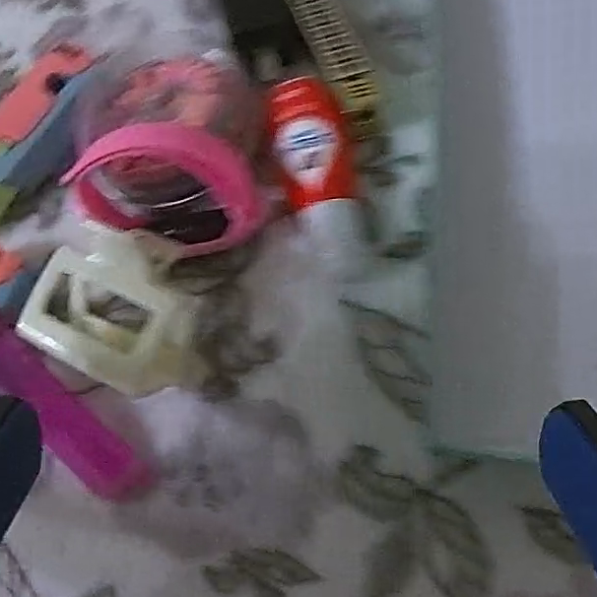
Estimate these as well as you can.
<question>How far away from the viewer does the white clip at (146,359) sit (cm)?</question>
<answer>17.2 cm.</answer>
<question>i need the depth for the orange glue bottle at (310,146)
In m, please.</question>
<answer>0.207 m.</answer>
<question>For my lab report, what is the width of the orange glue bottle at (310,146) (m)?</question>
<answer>0.025 m.</answer>
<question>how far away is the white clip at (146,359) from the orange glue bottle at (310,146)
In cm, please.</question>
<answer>9.0 cm.</answer>
